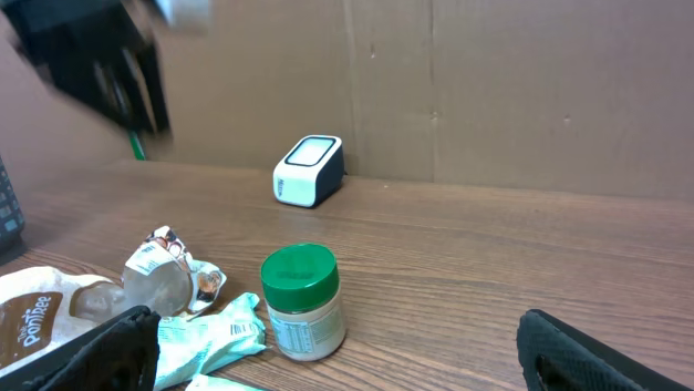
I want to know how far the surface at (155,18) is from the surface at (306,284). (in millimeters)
approximately 241 mm
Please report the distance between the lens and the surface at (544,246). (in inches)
approximately 17.2 in
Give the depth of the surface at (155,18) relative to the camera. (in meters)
approximately 0.280 m
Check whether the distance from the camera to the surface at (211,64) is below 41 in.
yes
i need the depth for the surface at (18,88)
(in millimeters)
approximately 835 mm
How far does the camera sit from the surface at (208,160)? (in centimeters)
approximately 89.4 cm
